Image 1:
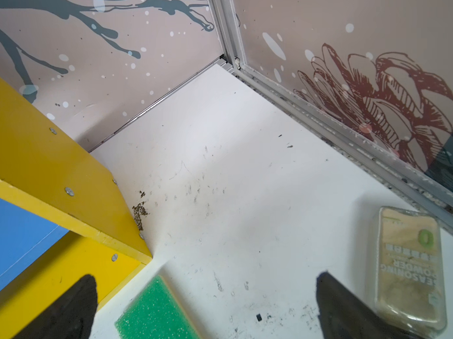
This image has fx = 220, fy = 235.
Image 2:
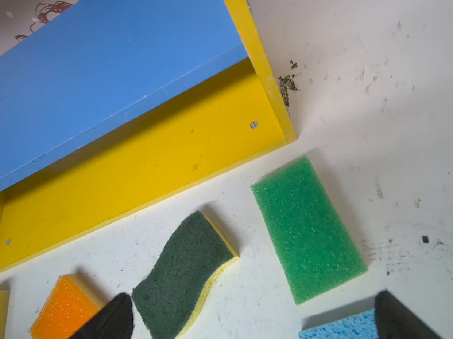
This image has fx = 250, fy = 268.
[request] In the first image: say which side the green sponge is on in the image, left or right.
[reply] left
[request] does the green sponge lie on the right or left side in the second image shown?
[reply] right
